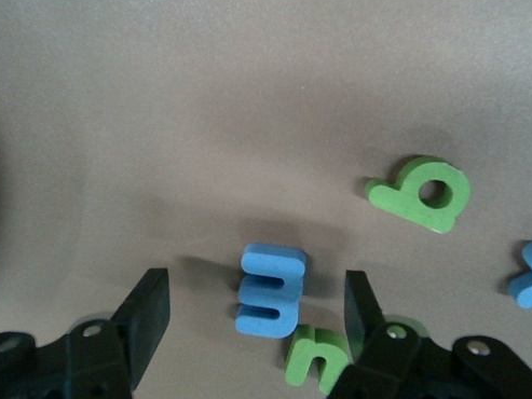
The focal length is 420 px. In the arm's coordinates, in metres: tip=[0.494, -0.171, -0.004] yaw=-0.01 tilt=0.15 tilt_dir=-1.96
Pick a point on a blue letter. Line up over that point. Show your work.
Blue letter: pixel (273, 289)
Spot straight below the gripper: (255, 302)
Offset right in the picture ≈ 0.008 m
Offset up in the picture ≈ 0.007 m
Picture right, in the arm's axes = (cos(yaw), sin(yaw)) = (cos(-0.01), sin(-0.01)) = (1.000, -0.010)
Picture up, in the arm's axes = (-sin(yaw), cos(yaw)) = (0.010, 1.000)
Move = offset right · picture right + offset up · picture up = 0.008 · (1.000, -0.010) + 0.007 · (0.010, 1.000) = (0.008, 0.007) m
Goal = tip + move = (0.494, -0.171) + (0.008, 0.007) = (0.502, -0.164) m
Distance to move = √(0.008² + 0.007²) = 0.011 m
Lined up to begin with (within 0.02 m)? 0.011 < 0.02, so yes
